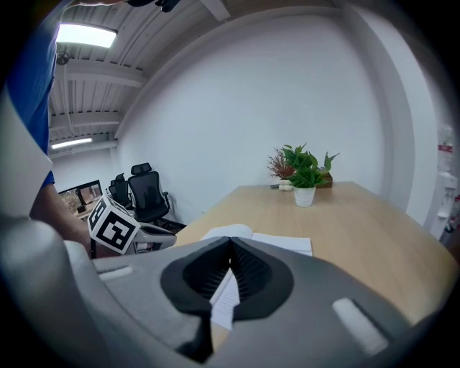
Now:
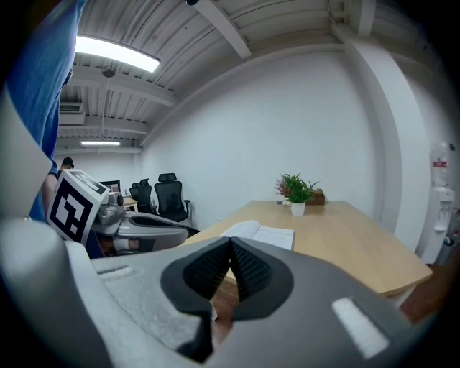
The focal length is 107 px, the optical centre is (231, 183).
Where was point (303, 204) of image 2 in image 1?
[313, 190]
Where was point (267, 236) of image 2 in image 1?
hidden
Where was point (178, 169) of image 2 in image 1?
[154, 158]
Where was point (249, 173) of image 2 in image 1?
[234, 152]
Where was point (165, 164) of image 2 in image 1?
[140, 154]
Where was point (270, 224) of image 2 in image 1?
[268, 226]
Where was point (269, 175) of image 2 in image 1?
[259, 153]
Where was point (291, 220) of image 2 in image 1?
[298, 215]
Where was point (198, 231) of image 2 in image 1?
[183, 225]
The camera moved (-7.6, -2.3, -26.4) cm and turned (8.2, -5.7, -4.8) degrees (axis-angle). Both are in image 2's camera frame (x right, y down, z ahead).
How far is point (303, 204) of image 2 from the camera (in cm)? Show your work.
Same point in image 1: (313, 190)
Lens distortion: too large to triangulate
Depth: about 62.8 cm
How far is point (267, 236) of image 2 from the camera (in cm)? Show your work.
Same point in image 1: hidden, so can't triangulate
Depth: about 44.8 cm
